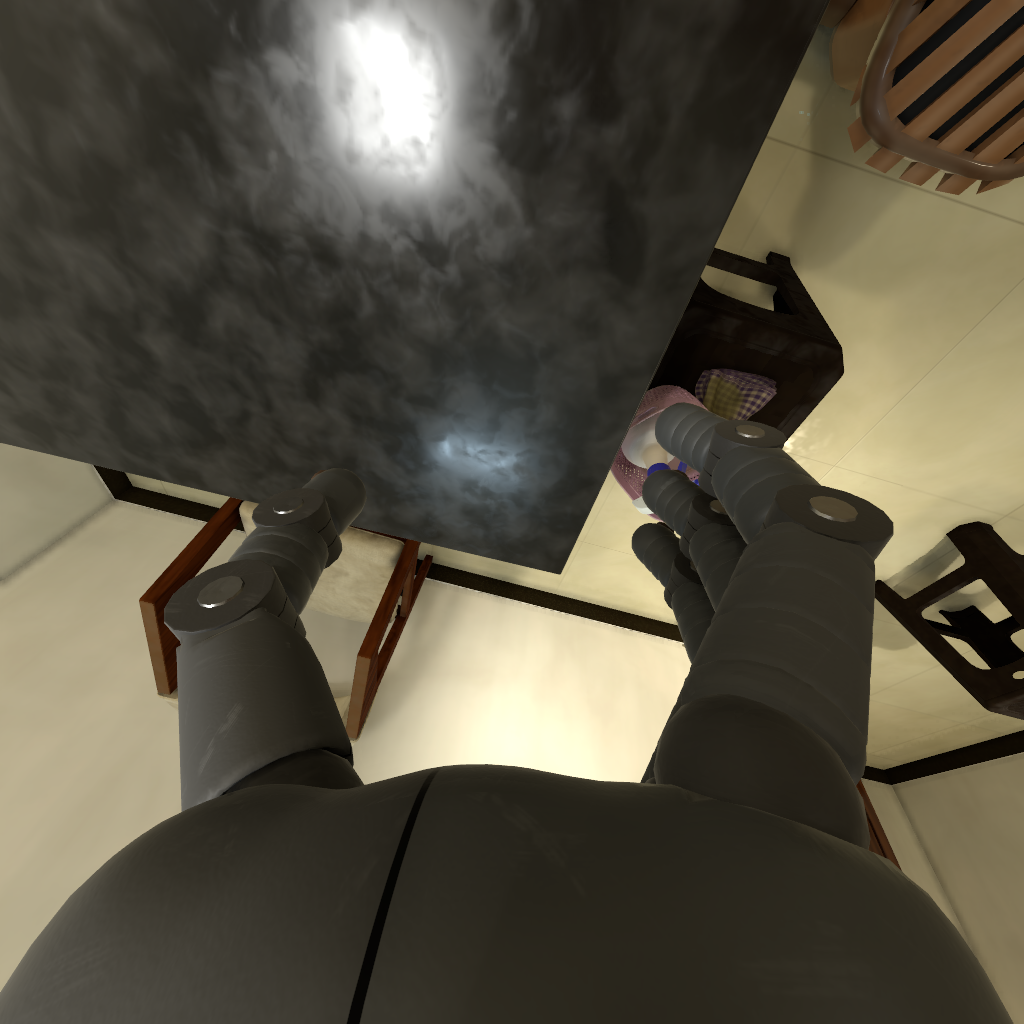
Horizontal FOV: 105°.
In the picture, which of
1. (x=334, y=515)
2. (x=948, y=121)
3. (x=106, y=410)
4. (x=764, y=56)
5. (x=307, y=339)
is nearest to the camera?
(x=334, y=515)

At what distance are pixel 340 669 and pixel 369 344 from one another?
4.393 ft

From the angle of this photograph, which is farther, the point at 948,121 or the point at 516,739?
the point at 516,739

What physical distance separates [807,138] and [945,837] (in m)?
3.657

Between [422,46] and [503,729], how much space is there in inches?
61.37

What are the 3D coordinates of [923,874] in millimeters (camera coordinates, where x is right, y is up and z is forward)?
(2422, -2134, 2274)

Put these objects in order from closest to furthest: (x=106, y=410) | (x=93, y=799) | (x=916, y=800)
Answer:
(x=106, y=410) → (x=93, y=799) → (x=916, y=800)

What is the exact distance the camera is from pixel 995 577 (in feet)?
3.901

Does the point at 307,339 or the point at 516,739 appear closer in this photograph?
the point at 307,339

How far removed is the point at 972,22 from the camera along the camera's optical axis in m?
0.450

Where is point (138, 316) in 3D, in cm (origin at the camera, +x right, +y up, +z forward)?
(-38.0, 19.9, 39.3)

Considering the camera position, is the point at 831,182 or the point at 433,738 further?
the point at 433,738

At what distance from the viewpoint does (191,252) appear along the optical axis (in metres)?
0.346

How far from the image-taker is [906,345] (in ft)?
3.177

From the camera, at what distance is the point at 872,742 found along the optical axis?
2.426 metres

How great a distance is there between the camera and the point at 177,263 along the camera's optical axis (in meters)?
0.354

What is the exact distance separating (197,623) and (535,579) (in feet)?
5.724

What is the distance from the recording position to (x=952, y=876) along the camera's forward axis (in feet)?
7.274

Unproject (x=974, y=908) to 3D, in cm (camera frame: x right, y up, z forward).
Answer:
(251.7, -215.8, 210.3)

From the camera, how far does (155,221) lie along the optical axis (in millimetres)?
333

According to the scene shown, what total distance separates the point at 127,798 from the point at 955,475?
255.2 cm

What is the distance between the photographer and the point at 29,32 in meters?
0.266

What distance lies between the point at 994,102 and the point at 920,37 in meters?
0.132
